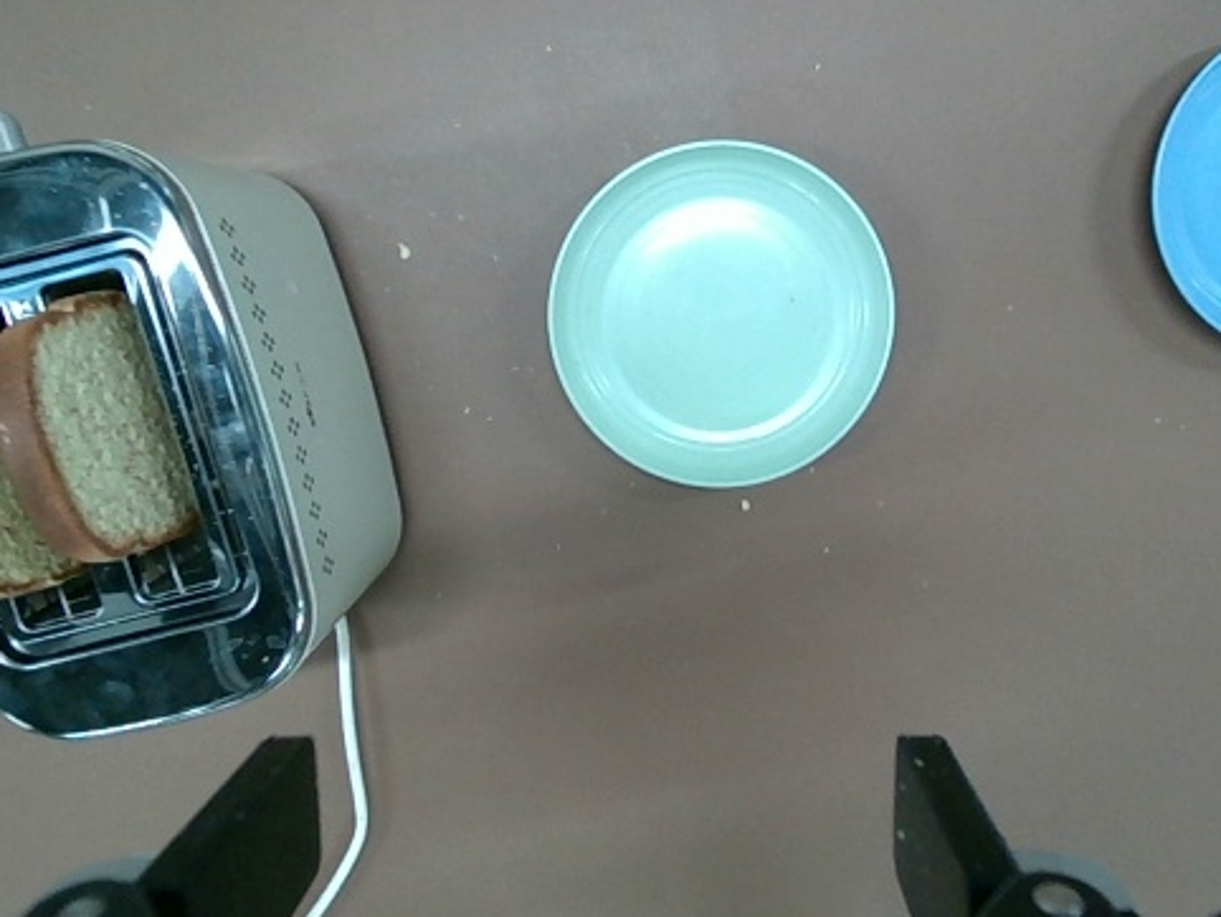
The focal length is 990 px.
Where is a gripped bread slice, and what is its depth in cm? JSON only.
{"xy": [92, 452], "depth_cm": 38.3}
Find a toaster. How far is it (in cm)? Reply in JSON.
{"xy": [193, 626], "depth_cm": 41.8}
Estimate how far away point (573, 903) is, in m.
0.632
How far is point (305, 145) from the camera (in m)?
0.569
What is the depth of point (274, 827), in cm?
13.5
